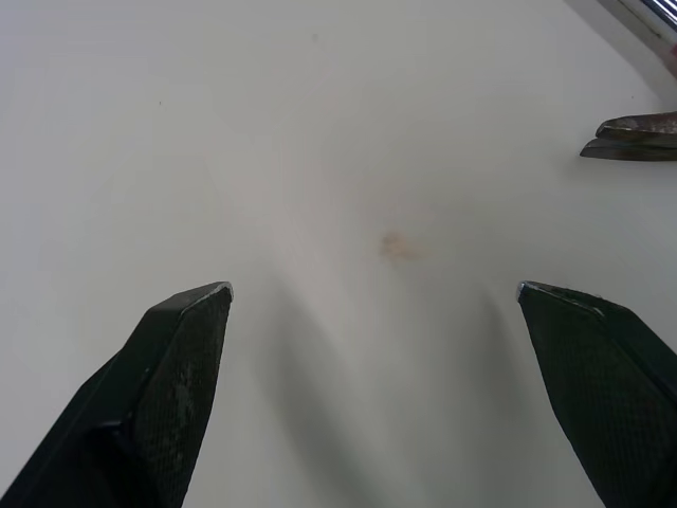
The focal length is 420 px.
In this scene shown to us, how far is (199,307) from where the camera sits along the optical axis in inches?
3.13

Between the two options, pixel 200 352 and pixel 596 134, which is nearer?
pixel 200 352

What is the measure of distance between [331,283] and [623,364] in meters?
0.085

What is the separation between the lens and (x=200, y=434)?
7.6 cm

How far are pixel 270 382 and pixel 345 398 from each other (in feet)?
0.080

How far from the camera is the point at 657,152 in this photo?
122 mm

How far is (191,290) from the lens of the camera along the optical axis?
8.9 centimetres

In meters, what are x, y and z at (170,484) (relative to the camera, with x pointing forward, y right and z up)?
(0.064, -0.027, -0.036)

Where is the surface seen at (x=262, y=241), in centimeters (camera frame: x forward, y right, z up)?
(14.2, -2.7, 0.4)

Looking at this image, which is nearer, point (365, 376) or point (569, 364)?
point (569, 364)

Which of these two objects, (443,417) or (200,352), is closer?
(200,352)

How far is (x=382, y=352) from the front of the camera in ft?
0.416

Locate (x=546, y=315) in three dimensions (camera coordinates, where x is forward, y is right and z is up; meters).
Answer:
(0.089, 0.044, -0.013)

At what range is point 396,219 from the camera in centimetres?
13.5

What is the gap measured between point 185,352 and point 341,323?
0.218ft

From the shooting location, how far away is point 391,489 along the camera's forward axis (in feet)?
0.386

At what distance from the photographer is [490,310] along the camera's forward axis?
4.80 inches

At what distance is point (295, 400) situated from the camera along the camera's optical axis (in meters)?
0.129

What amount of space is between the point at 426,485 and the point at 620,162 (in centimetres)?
11.1

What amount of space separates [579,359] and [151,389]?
0.073 meters
